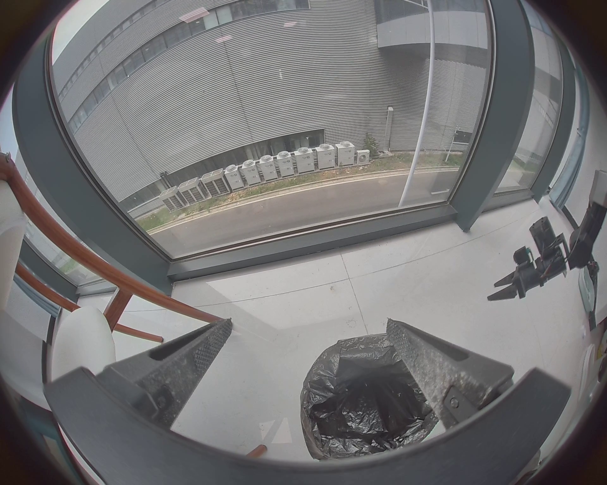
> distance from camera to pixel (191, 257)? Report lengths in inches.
25.6 inches.
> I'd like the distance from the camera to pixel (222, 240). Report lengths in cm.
Close to 62.9 centimeters.
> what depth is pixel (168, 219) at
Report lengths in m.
Pixel (168, 219) sits about 0.491 meters away.
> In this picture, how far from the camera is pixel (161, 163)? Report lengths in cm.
The depth is 34.7 centimeters.
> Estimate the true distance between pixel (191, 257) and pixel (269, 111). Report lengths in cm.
Roughly 65.2 centimeters in a straight line.
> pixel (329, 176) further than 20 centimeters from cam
Yes.
